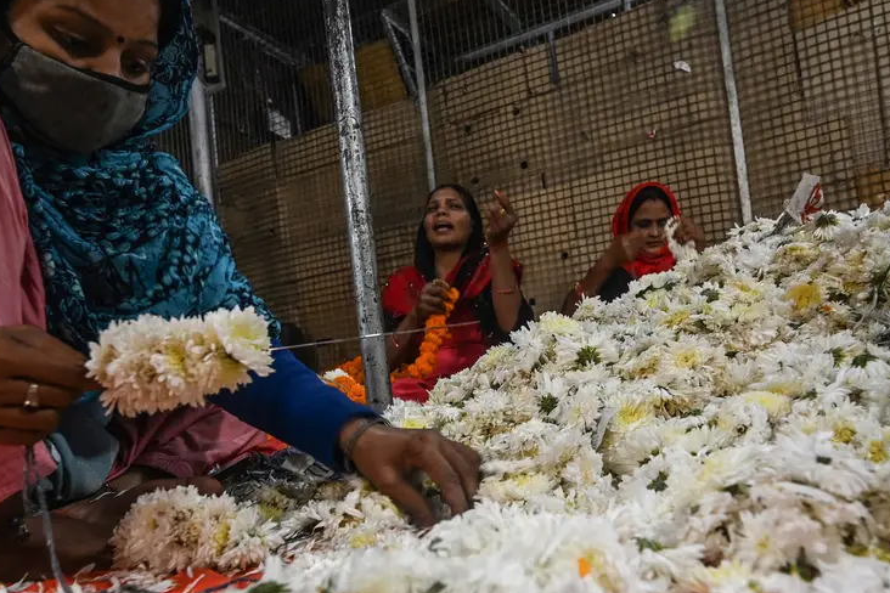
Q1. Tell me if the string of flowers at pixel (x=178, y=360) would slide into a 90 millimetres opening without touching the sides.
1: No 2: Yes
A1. 2

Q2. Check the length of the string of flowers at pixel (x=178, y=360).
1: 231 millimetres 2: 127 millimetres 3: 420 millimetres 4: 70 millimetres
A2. 2

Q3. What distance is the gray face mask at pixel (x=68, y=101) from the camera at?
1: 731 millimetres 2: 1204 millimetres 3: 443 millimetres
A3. 1

